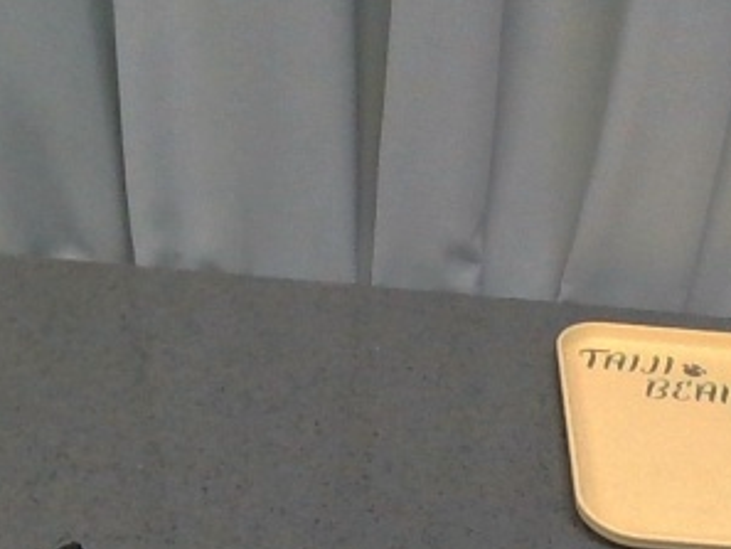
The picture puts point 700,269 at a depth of 72.3 centimetres.
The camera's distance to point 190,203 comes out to 75.7 centimetres.
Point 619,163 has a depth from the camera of 68.4 centimetres.
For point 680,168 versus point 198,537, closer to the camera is point 198,537.
